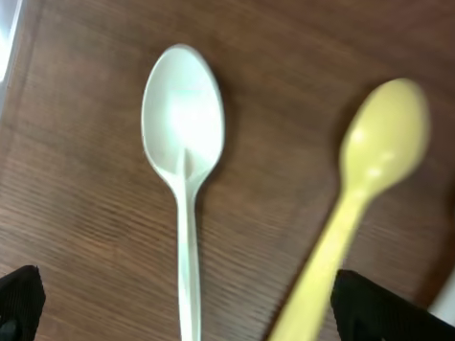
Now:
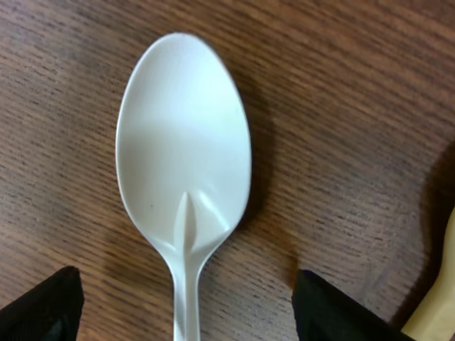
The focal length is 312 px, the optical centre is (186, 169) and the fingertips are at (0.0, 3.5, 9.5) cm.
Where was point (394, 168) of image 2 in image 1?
[309, 126]
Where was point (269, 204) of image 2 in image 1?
[237, 150]
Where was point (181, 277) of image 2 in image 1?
[183, 197]
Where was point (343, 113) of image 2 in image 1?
[275, 92]
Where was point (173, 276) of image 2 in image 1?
[177, 198]
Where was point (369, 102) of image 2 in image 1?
[289, 85]
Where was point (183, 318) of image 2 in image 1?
[184, 229]
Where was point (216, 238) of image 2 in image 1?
[204, 171]
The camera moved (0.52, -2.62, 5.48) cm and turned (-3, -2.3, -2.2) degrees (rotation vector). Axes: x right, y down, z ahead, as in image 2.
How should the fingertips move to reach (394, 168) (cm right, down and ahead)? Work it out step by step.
Same point in image 1: (309, 126)
Lens distortion: small
Without the rotation = (309, 126) rotated by (3, 2.3, 2.2) degrees = (327, 113)
Disparity in x = 327 - 394 = -67 px
Pixels from centre = 327 - 186 = 141 px
Depth = (focal length × move right - pixels from centre × move ahead) / disparity = (312 × 0.52 - 141 × 5.48) / (-67) = (162.24 - 772.68) / (-67) = -610.44 / (-67) = 9.1 cm
Right of the camera = (x - centre x) × depth / focal length = (394 - 186) × 9.1 / 312 = 6.1 cm
Down from the camera = (y - centre y) × depth / focal length = (168 - 169) × 9.1 / 312 = 0.0 cm
From the fingertips = (right, down, depth) - fingertips = (6.1, 0.0, 9.1) - (0.0, 3.5, 9.5) = (6.1, -3.5, -0.4) cm
Is that point where the fingertips would close? no
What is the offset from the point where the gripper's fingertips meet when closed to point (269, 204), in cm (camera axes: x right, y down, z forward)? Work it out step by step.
Same point in image 1: (237, 150)
Lens distortion: small
Without the rotation = (237, 150) rotated by (3, 2.3, 2.2) degrees = (251, 136)
Disparity in y = 136 - 204 = -68 px
Pixels from centre = 136 - 169 = -33 px
Depth = (focal length × move down - pixels from centre × move ahead) / disparity = (312 × (-2.62) - (-33) × 5.48) / (-68) = (-817.44 - (-180.84)) / (-68) = -636.6 / (-68) = 9.4 cm
Right of the camera = (x - centre x) × depth / focal length = (269 - 186) × 9.4 / 312 = 2.5 cm
Down from the camera = (y - centre y) × depth / focal length = (204 - 169) × 9.4 / 312 = 1.1 cm
From the fingertips = (right, down, depth) - fingertips = (2.5, 1.1, 9.4) - (0.0, 3.5, 9.5) = (2.5, -2.4, -0.1) cm
Is that point where the fingertips would close? no
